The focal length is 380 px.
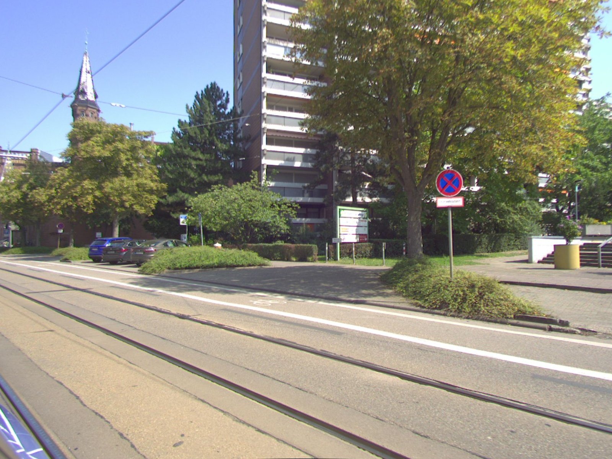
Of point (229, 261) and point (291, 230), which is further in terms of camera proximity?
point (291, 230)

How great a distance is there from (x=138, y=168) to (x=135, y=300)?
23.8m

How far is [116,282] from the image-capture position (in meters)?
16.3

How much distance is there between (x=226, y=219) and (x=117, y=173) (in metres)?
12.0

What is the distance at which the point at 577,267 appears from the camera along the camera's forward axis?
600 inches

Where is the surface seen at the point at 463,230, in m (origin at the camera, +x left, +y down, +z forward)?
(-9.22, 0.07, 22.41)

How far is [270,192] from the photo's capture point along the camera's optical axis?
97.9 ft

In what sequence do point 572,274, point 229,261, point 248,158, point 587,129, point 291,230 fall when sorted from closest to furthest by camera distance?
point 587,129, point 572,274, point 229,261, point 291,230, point 248,158

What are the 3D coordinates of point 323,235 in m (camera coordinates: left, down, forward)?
(-1.43, 0.44, 31.23)

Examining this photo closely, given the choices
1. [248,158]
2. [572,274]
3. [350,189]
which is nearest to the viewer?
[572,274]

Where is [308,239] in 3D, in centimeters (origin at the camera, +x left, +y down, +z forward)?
(-18, 65, 2597)

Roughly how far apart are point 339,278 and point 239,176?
20.7m

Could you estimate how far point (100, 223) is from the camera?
158ft

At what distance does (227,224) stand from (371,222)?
10.1 metres

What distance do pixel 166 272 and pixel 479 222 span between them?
17.7 metres

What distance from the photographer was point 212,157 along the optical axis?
3088 centimetres

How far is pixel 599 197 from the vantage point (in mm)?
29080

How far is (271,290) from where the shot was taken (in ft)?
41.9

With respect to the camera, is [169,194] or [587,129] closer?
[587,129]

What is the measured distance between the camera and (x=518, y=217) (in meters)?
24.9

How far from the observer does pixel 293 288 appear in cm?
1278

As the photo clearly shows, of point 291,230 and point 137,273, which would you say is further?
point 291,230

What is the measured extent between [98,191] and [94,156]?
8.76 ft
